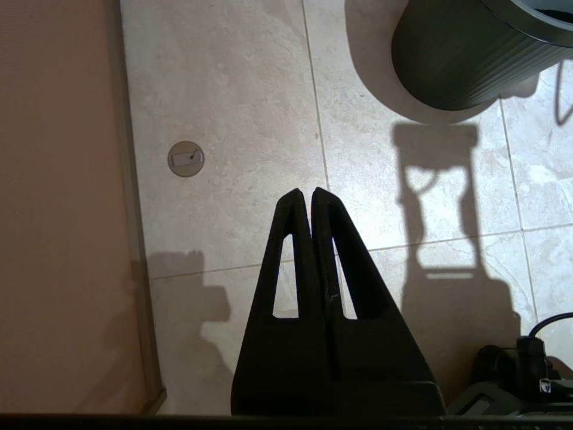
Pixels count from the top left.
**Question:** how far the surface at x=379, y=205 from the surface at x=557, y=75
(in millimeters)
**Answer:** 380

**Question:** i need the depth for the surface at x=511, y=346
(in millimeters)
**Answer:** 626

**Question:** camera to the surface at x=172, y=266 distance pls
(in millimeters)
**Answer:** 613

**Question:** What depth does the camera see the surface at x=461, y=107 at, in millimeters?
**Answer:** 637

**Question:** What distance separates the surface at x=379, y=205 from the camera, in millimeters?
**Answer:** 637

